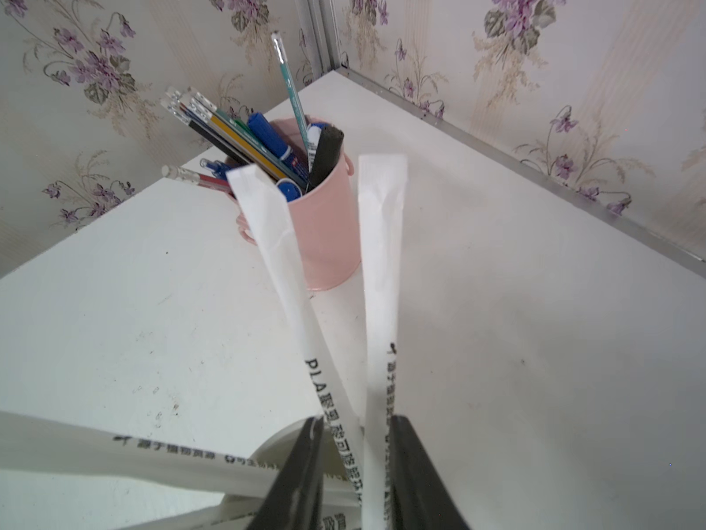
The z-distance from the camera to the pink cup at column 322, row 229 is 22.6 centimeters.
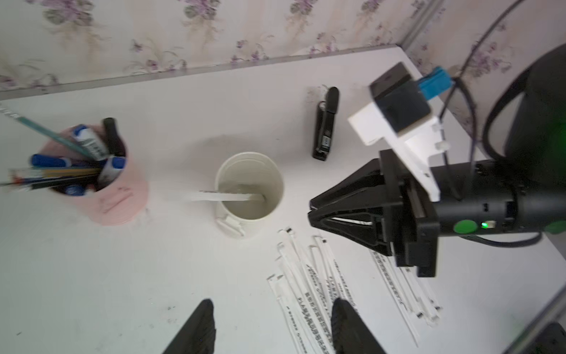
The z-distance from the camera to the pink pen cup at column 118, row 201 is 30.6 centimeters.
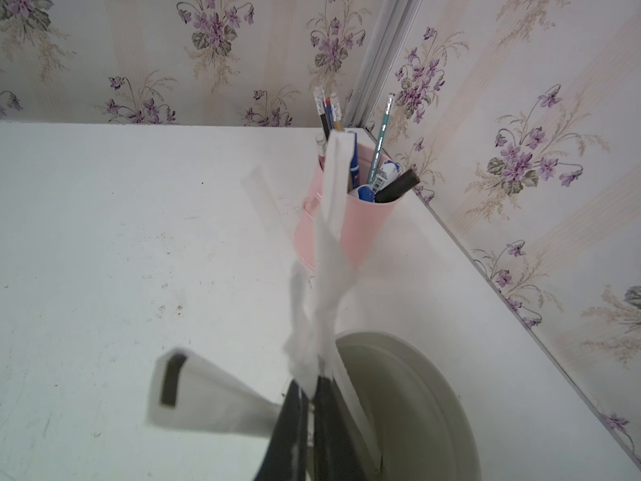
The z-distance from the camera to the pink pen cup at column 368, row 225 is 26.3 centimeters.
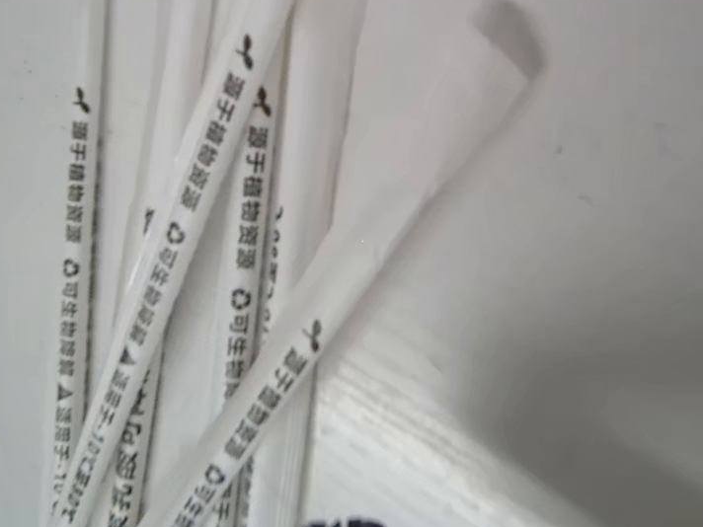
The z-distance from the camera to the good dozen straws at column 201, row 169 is 12.9 centimeters.
